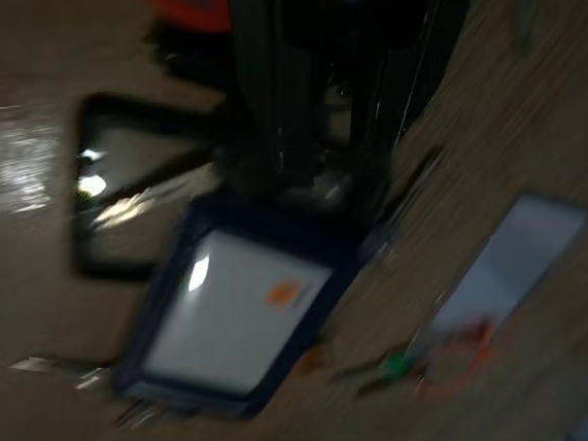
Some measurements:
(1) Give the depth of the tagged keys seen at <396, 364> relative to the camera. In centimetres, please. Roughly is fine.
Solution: 24 centimeters.
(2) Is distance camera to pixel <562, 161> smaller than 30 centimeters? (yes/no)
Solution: Yes.
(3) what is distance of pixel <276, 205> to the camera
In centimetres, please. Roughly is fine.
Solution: 15 centimeters.
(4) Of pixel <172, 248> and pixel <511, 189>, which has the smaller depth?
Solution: Pixel <172, 248>.
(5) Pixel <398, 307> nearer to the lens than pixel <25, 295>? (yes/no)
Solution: No.
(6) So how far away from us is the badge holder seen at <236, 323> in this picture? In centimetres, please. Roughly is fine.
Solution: 16 centimeters.
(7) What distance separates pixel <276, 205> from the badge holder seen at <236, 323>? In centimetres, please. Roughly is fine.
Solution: 5 centimeters.
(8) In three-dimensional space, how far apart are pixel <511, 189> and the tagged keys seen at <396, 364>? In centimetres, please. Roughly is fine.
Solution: 12 centimeters.
